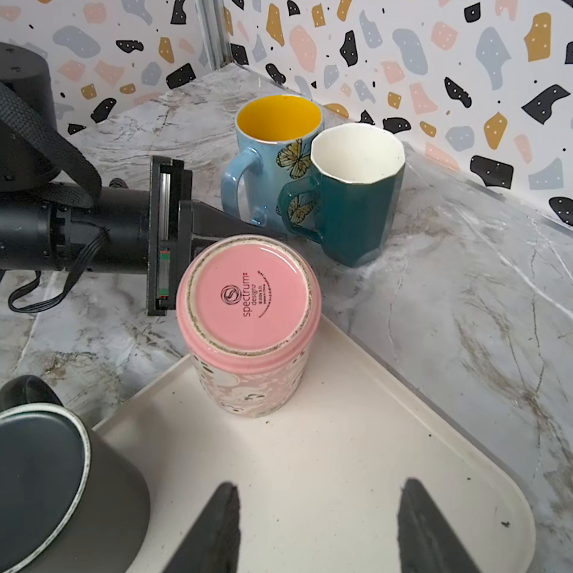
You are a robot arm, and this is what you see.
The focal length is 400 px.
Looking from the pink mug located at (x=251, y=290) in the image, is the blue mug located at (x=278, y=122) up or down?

up

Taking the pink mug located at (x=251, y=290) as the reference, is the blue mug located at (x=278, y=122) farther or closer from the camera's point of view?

farther

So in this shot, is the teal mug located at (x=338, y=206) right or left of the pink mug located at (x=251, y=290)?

right

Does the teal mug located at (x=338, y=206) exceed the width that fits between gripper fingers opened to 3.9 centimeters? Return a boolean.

True

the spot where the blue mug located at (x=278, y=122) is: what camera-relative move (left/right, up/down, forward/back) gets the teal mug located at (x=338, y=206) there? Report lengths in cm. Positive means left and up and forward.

5.9, 9.4, 7.2

